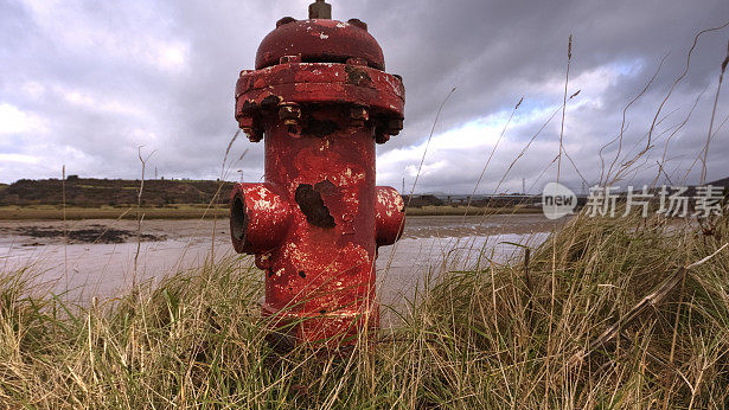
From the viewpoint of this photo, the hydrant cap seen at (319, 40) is 108.7 cm away.
